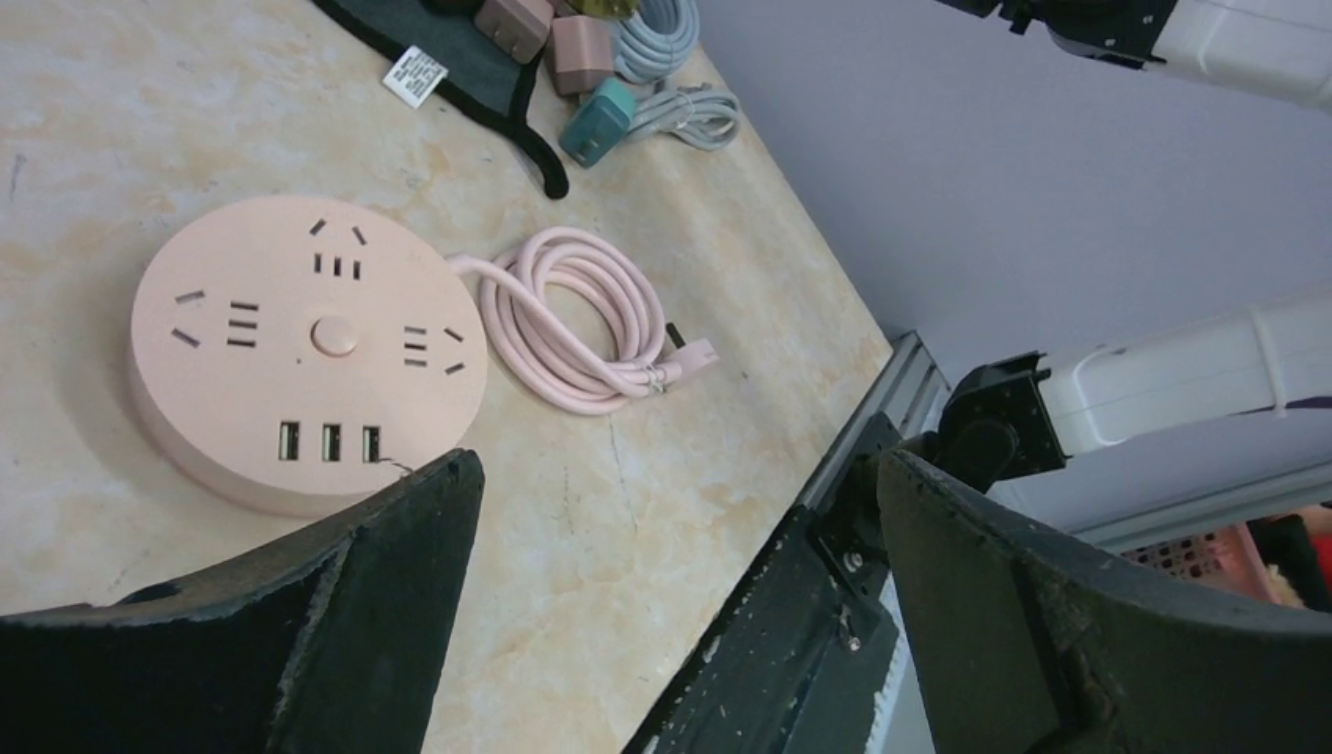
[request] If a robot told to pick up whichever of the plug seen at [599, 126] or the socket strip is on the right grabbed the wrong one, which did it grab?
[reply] the socket strip
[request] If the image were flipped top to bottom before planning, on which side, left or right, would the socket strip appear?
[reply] left
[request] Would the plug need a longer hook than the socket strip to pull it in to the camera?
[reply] yes
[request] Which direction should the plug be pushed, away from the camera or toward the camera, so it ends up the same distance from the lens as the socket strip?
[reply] toward the camera
